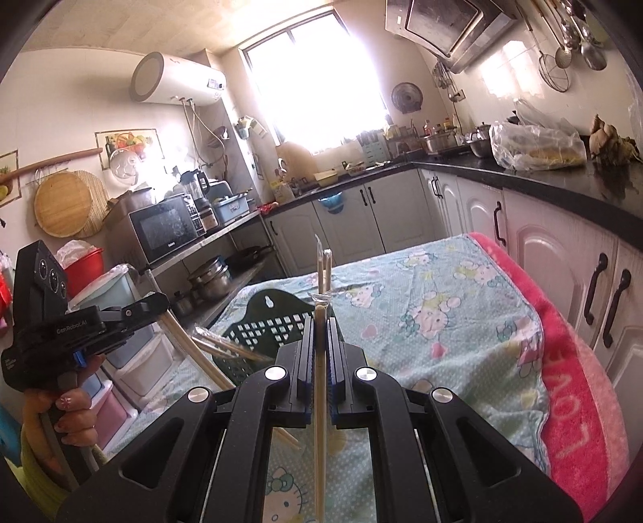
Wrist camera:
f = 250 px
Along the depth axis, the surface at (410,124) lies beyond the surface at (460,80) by 2.2 feet.
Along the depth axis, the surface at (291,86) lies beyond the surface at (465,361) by 5.9 feet.
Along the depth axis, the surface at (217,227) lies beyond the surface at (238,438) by 4.6 feet.
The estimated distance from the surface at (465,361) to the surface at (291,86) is 8.9 feet.
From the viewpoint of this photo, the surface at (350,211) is 5.9 feet away.
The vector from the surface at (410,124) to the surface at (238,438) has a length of 7.9 feet.
